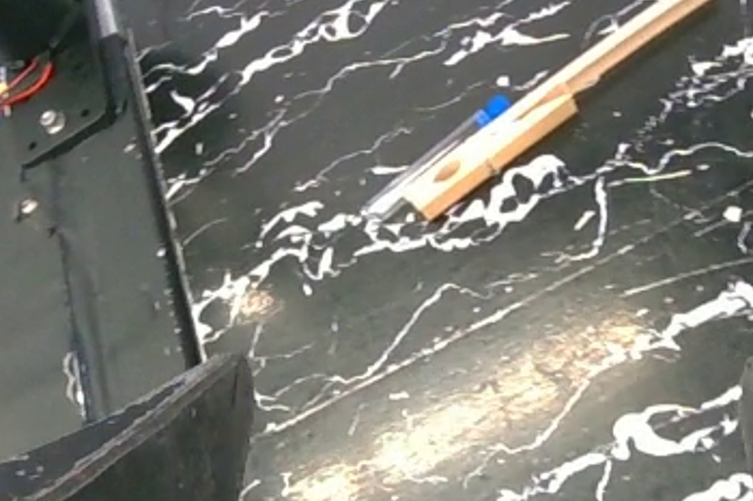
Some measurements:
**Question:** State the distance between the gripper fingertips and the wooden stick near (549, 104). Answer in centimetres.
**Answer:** 26

